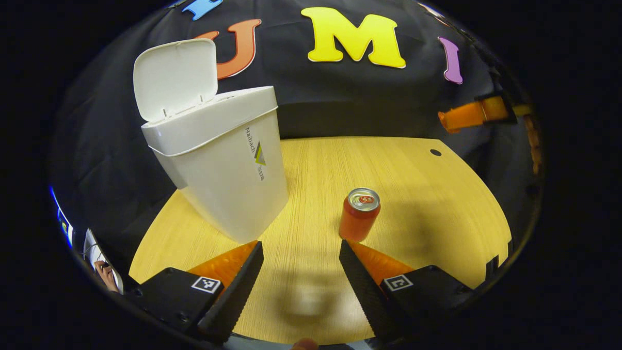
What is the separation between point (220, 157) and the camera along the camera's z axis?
180 millimetres

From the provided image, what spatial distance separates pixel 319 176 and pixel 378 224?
0.226m

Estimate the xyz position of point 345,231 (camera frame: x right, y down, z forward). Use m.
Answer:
(0.063, 0.115, 0.276)

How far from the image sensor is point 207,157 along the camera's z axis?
16.5cm

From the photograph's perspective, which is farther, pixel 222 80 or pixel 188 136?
pixel 222 80

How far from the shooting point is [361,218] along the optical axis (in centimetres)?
23.6

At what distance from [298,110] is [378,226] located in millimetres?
477

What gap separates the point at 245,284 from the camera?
81mm

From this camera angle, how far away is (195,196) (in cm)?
18.9

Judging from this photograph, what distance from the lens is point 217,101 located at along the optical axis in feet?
0.481

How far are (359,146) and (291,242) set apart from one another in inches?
18.72

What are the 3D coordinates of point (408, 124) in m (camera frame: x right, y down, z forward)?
(0.408, -0.239, 0.577)

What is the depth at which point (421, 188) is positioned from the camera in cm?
41.8

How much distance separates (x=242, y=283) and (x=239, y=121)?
19.7 cm

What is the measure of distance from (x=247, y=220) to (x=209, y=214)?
0.225ft

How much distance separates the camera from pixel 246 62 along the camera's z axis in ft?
1.318

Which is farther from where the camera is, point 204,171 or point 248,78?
point 248,78

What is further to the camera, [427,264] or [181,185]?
[427,264]

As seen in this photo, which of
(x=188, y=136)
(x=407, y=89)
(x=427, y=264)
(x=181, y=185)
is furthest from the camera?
(x=407, y=89)

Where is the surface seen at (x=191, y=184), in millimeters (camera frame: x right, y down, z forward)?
(-151, 12, 170)

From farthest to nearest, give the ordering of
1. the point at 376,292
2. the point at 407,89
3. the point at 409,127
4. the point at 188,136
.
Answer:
the point at 409,127 > the point at 407,89 > the point at 188,136 > the point at 376,292

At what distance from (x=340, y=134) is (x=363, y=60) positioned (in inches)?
13.74

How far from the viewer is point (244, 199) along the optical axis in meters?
0.245
